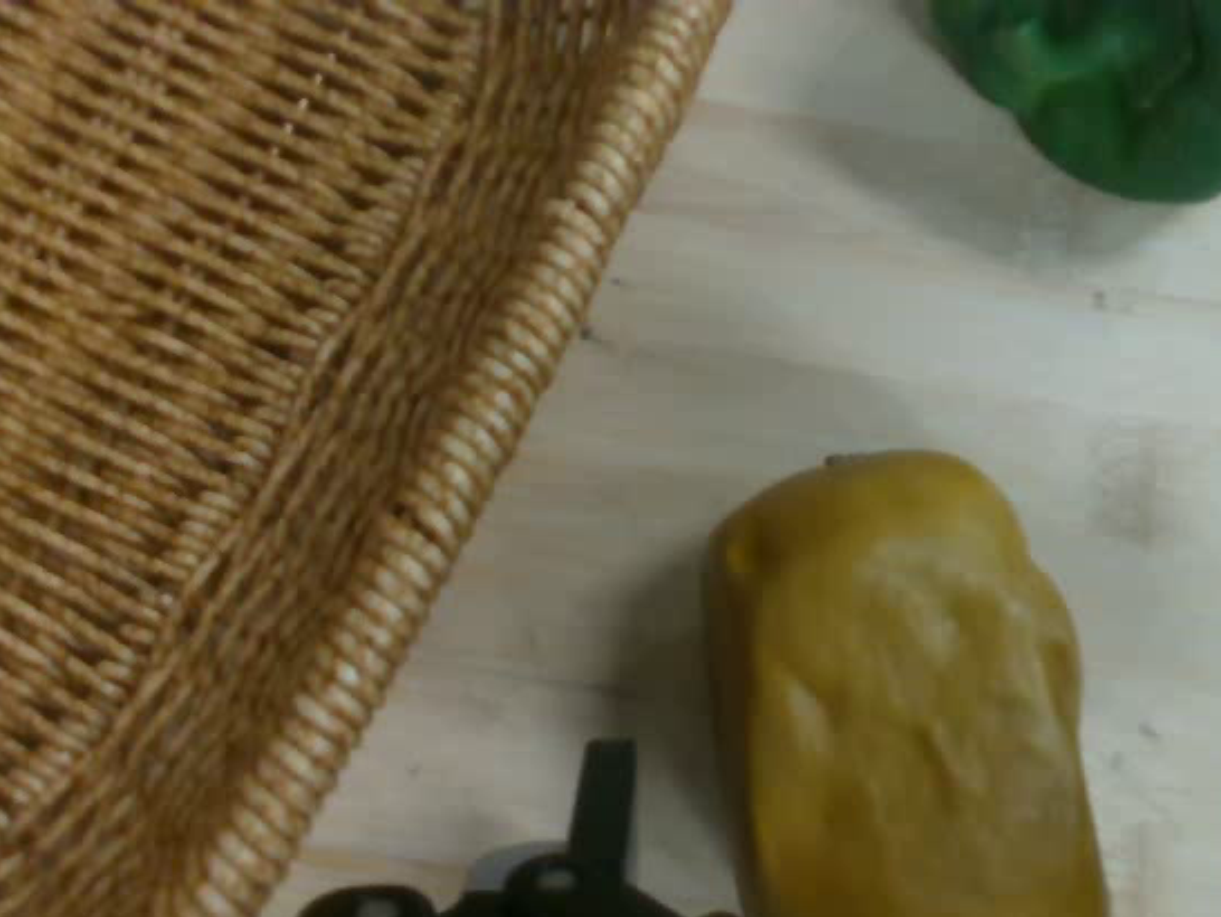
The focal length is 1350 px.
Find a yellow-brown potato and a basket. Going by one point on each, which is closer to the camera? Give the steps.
Yellow-brown potato: at (895, 665), depth ≈ 18.9 cm
Basket: at (303, 235), depth ≈ 23.5 cm
Depths: 18.9 < 23.5
Answer: yellow-brown potato
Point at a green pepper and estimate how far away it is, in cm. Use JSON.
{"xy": [1152, 99], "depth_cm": 22.6}
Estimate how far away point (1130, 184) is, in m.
0.245
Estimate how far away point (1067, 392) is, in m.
0.247
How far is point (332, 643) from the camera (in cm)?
15.5
